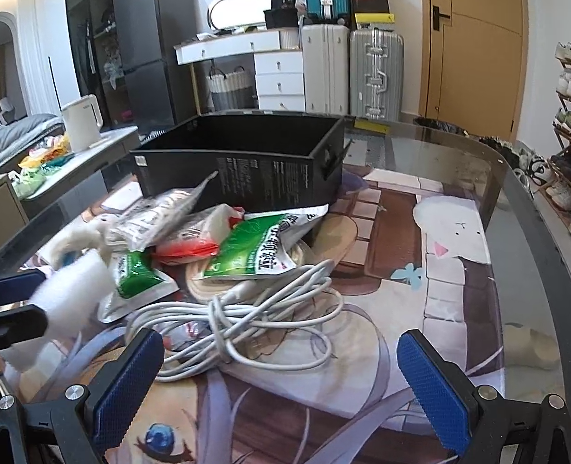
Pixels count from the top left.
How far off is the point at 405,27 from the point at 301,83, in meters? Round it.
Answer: I get 1.16 m.
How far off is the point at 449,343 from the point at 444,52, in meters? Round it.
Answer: I get 2.81 m.
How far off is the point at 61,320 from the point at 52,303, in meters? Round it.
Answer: I get 0.01 m.
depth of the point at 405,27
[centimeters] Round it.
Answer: The point at 405,27 sits about 190 cm away.
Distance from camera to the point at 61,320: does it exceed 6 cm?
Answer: yes
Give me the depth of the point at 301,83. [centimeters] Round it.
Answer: 206 cm.
